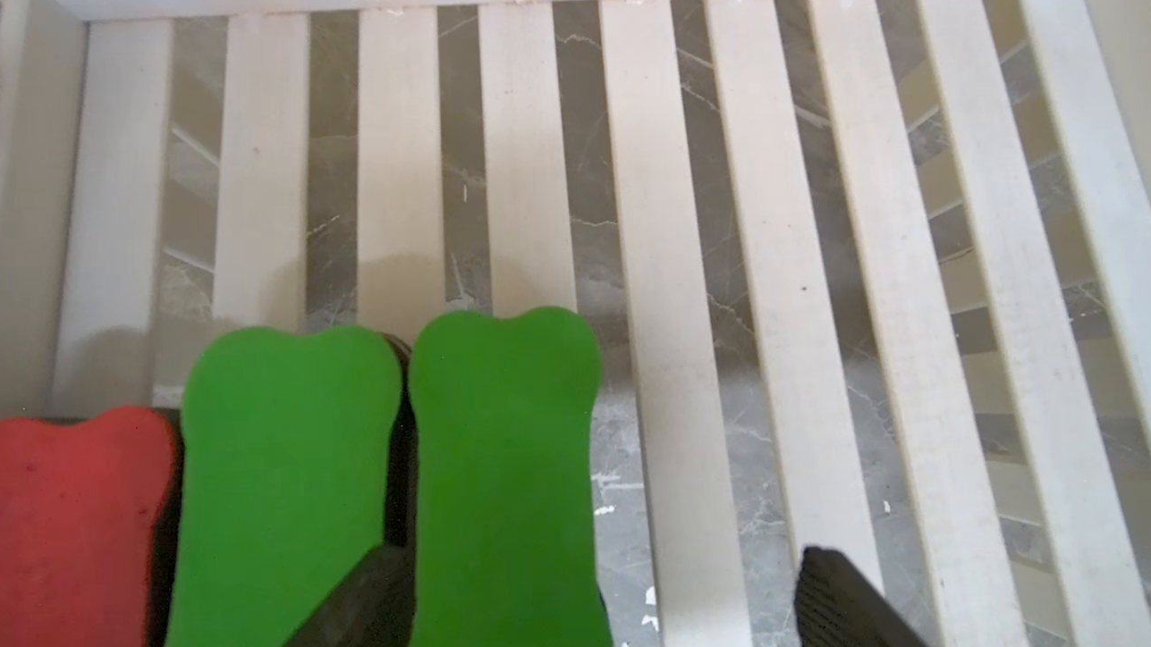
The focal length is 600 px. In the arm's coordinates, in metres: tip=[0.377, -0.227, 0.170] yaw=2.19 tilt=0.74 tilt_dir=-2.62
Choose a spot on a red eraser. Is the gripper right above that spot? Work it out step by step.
Red eraser: pixel (46, 558)
Spot straight below the gripper: (588, 563)
Gap right in the image ≈ -0.092 m
Gap up in the image ≈ 0.002 m
Image right, in the arm's axes = (cos(yaw), sin(yaw)) = (cos(2.19), sin(2.19)) = (-0.580, 0.814)
Image up, in the arm's axes = (-sin(yaw), cos(yaw)) = (-0.814, -0.580)
Move = gap right * image right + gap up * image up = -0.092 * (-0.580, 0.814) + 0.002 * (-0.814, -0.580) = (0.052, -0.076) m
New position = tip + move = (0.377, -0.227) + (0.052, -0.076) = (0.429, -0.303) m
Distance to move = sqrt(0.052^2 + (-0.076)^2) = 0.092 m
Lined up (within 0.02 m)? 0.092 >= 0.02, so no
